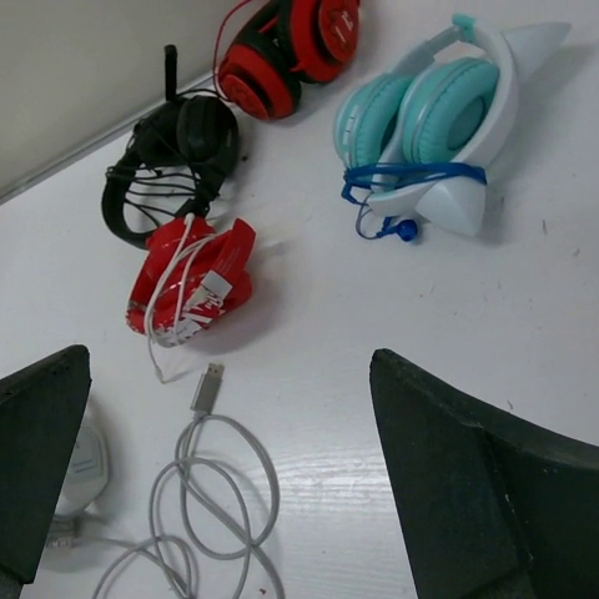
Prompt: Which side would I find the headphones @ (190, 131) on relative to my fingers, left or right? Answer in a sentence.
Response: Aligning the TCP with the headphones @ (190, 131) requires a shift to the left.

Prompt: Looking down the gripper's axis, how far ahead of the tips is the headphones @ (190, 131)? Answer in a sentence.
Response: Ignoring sideways offset, the headphones @ (190, 131) is ahead of the fingertips along the approach axis by 375 millimeters.

